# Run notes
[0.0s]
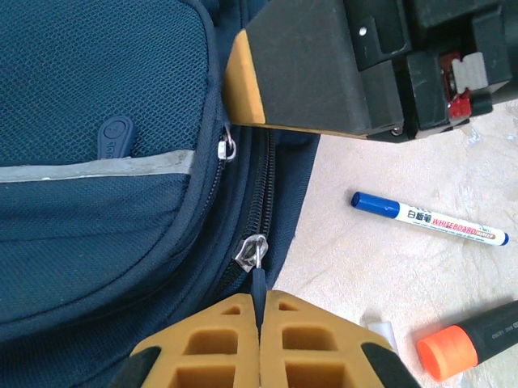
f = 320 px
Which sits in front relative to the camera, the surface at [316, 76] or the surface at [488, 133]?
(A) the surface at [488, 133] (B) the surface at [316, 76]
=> B
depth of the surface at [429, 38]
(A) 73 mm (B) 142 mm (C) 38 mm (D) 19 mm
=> A
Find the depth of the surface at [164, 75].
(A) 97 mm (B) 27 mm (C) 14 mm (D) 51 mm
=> A
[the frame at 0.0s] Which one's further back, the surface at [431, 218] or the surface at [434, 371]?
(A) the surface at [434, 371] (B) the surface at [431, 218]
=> B
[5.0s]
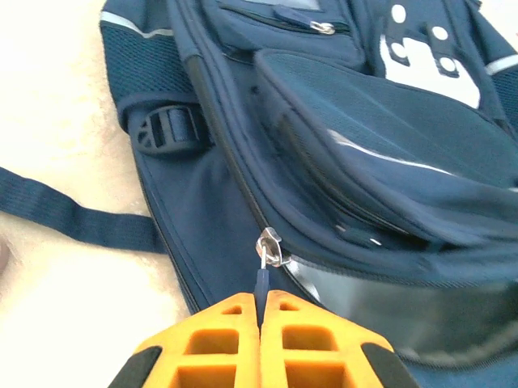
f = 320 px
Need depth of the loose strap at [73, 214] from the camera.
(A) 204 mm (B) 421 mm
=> A
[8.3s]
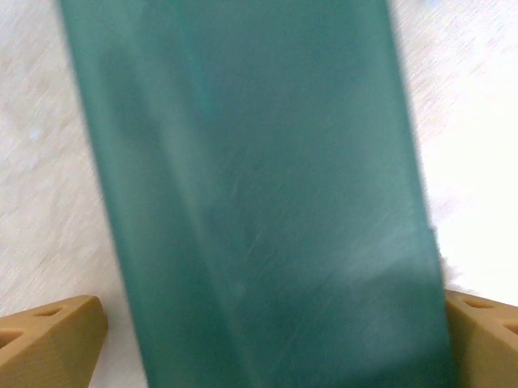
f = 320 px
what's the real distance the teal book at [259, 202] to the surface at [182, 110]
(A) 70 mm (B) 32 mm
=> B
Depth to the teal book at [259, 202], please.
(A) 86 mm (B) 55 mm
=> A
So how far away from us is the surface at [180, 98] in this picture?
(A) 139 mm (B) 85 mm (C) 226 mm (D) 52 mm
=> B
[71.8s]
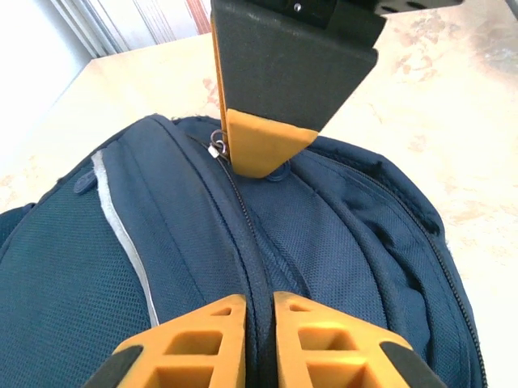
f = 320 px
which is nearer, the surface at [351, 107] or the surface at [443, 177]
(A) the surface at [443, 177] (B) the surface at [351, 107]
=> A
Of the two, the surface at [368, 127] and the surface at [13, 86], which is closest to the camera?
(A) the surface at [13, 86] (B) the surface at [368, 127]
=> B
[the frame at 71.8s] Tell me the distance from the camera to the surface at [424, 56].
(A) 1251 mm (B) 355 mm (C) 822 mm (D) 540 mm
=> B
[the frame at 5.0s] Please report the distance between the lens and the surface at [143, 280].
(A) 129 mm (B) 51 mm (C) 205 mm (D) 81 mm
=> C
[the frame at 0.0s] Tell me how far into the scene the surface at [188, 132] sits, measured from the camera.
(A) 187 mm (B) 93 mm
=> B
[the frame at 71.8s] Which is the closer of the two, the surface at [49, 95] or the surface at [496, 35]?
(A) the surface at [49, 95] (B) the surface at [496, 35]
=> B
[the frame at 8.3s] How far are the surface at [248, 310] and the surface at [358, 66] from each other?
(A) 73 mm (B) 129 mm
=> A
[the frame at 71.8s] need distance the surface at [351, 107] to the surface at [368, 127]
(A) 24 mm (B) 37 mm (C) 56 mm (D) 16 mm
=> B
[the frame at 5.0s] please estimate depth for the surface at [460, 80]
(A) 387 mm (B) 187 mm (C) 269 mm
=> C
